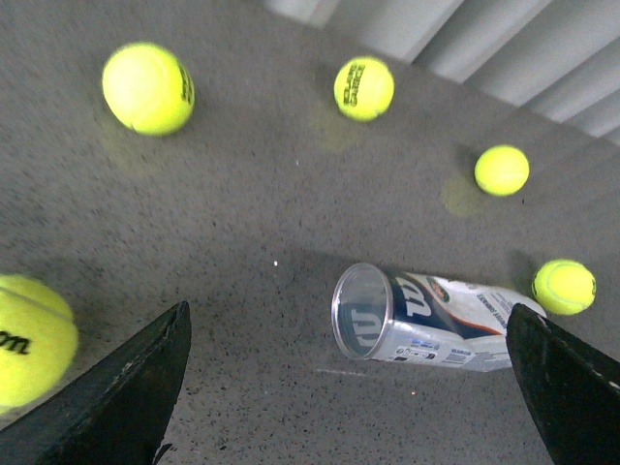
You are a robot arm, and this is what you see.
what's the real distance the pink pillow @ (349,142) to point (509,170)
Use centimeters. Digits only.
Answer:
Not in frame
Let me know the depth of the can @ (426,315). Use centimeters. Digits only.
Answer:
29.9
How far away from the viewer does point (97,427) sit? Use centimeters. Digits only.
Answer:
6.3
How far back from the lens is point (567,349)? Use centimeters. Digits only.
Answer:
8.0
